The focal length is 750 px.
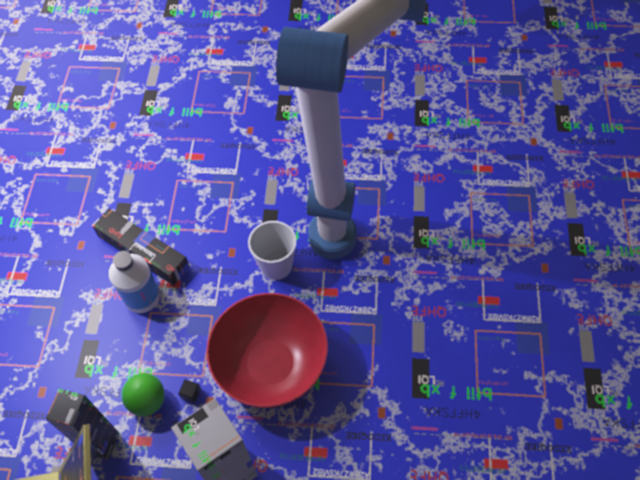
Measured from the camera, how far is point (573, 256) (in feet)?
4.34

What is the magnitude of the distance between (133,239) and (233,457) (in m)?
0.48

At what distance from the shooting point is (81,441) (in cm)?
99.9

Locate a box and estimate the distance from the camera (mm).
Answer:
[79, 414], 1024 mm

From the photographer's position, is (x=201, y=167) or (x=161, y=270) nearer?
(x=161, y=270)

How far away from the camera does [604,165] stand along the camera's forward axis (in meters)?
1.42

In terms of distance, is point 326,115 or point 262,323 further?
point 262,323

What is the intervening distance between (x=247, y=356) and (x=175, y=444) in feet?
0.58

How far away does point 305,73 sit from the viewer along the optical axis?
82.1 centimetres

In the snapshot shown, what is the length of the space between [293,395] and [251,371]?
8.9cm

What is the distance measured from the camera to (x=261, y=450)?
116.7 centimetres

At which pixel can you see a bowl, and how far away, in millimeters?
(266, 350), 1246 millimeters

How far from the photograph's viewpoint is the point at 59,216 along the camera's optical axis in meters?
1.40

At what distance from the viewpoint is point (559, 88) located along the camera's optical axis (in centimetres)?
151.7

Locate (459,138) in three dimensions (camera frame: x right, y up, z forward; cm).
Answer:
(27.1, 19.7, 146.0)

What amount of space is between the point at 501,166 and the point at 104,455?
0.86 m

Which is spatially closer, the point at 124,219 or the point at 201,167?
the point at 124,219

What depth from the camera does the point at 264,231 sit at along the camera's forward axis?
1.29m

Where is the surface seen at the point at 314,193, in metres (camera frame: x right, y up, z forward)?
(-0.009, 0.075, 1.211)
